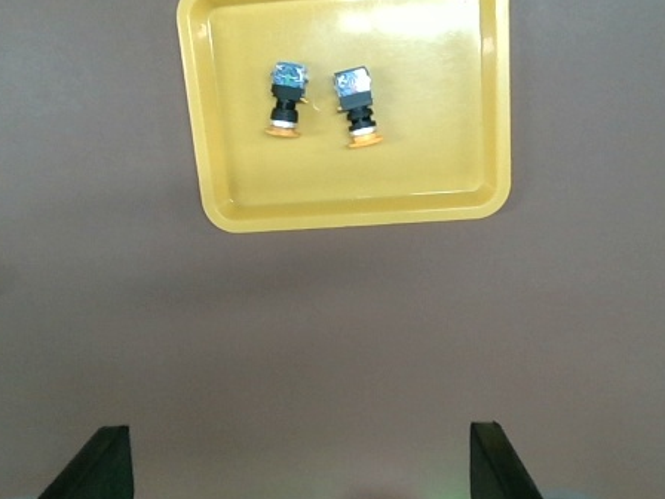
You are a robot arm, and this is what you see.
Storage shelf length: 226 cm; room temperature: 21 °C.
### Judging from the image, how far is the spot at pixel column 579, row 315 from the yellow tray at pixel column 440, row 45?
About 34.2 centimetres

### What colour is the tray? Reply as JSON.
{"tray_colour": "yellow"}

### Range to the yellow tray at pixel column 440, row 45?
About 58.8 centimetres

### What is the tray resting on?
It is resting on a plain, grey-brown surface.

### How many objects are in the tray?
There are two objects in the tray.

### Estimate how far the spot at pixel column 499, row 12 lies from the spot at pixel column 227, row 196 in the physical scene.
About 34.6 centimetres

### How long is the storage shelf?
226 cm

